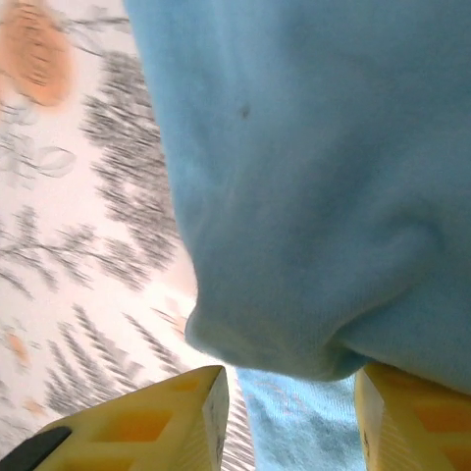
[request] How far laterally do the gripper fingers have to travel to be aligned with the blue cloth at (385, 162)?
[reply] Right: 17 millimeters
